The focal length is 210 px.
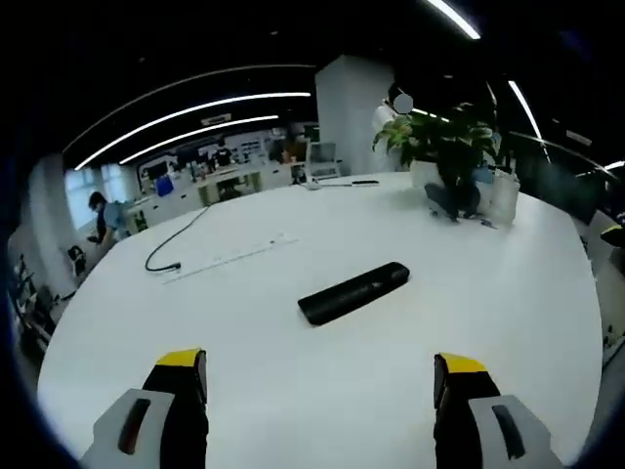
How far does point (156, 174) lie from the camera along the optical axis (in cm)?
274.3

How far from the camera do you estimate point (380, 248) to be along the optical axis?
0.356 meters

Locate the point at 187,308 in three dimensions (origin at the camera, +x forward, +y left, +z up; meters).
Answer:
(0.248, 0.198, -0.085)

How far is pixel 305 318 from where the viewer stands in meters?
0.231

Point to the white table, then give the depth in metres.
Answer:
(293, 391), 0.150 metres

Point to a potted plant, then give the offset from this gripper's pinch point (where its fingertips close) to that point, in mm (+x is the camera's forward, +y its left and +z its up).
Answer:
[444,147], offset (318, -336, 334)

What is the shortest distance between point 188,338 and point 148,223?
8.061 feet

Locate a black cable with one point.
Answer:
[169, 267]

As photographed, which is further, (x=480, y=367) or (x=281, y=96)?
(x=281, y=96)

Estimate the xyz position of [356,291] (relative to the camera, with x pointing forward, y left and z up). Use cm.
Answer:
(24.5, -4.1, -5.0)

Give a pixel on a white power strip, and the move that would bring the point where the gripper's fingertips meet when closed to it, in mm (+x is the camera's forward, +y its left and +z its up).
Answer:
(229, 257), offset (248, 178, 37)

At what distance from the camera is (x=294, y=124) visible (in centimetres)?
340.1

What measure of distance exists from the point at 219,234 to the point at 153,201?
2.126 metres

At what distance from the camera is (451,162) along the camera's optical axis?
45.3 centimetres

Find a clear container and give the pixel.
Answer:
(504,194)

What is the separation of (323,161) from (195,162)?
2449 millimetres

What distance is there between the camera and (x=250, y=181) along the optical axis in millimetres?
2398

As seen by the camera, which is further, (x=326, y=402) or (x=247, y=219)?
(x=247, y=219)

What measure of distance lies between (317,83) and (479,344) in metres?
3.932

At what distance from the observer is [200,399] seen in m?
0.066

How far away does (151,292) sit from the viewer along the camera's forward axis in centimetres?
28.1

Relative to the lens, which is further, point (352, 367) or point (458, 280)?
point (458, 280)

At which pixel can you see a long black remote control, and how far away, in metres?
(353,291), 0.245 metres
